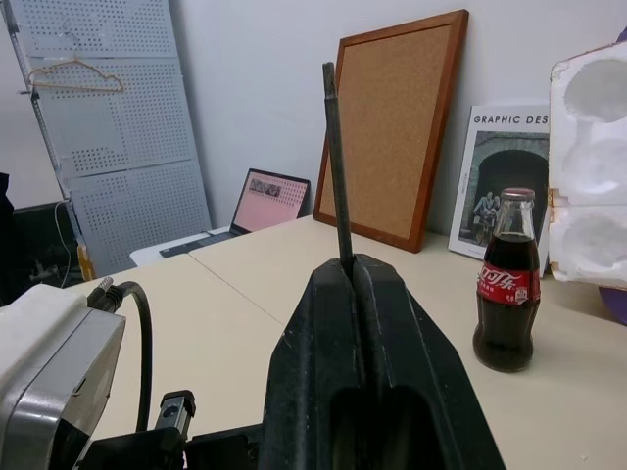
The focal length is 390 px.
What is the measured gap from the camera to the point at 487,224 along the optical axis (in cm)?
60.7

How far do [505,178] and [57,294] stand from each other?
1.999ft

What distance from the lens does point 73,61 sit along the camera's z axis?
50.40 inches

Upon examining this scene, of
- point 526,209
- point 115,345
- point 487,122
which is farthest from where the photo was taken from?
point 487,122

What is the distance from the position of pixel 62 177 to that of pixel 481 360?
1446 mm

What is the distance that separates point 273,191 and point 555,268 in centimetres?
81.1

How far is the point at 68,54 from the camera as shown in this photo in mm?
1270

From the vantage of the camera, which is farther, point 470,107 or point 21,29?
point 21,29

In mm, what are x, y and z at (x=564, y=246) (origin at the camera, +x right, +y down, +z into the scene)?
(297, 13, 445)

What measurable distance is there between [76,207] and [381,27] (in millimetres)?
1213

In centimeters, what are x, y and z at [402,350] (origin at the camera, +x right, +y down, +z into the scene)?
(1.5, 1.9, 6.3)

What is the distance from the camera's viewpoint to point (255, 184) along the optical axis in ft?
4.06

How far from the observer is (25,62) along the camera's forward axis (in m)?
1.23

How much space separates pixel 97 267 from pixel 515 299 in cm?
150.2

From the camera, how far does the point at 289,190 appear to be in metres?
1.08

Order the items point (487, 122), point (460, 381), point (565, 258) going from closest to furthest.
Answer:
point (460, 381)
point (565, 258)
point (487, 122)

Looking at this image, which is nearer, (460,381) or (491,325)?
(460,381)

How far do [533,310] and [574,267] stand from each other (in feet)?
0.42

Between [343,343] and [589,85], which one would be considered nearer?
[343,343]

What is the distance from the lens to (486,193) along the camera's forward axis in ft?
1.99

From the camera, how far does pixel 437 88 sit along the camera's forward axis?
2.104 feet

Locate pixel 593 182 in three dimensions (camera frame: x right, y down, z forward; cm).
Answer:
(31.3, -5.7, 42.2)

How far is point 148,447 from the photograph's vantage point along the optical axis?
13.0 cm
